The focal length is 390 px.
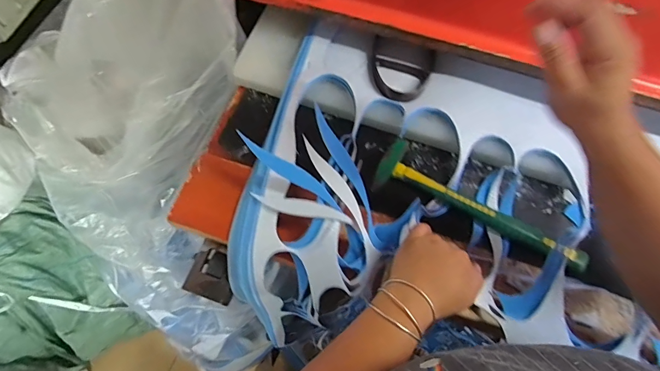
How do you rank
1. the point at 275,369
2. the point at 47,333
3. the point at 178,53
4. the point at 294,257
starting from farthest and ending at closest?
the point at 275,369, the point at 47,333, the point at 178,53, the point at 294,257

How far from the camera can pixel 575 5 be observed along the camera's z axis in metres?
0.306

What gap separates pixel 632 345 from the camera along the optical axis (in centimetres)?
42.4

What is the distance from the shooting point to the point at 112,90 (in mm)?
683

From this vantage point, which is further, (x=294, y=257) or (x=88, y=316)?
(x=88, y=316)

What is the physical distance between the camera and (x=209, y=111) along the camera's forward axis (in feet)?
2.155

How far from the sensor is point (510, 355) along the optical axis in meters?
0.301

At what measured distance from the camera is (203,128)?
66.7 cm

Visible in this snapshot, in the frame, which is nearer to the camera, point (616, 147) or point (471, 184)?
point (616, 147)

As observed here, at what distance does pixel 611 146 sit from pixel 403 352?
0.846 feet

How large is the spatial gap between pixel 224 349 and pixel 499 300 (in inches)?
34.80

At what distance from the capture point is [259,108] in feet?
2.038

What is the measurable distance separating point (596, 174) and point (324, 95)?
36.9 cm

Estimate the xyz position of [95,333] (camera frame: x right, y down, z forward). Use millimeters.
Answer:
(-723, 457, 1204)

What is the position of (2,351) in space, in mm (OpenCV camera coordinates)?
(-894, 454, 1066)

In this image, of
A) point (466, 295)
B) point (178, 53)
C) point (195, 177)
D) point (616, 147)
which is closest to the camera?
point (616, 147)

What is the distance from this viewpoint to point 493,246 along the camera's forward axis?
1.743ft

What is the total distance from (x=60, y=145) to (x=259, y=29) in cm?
50.2

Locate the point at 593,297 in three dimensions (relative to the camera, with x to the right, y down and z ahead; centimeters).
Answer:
(34.3, 14.6, 50.9)

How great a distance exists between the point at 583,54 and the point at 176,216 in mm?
499

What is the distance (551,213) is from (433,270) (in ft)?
0.870

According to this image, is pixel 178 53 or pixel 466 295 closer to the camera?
pixel 466 295

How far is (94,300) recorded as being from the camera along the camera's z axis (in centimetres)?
113.7
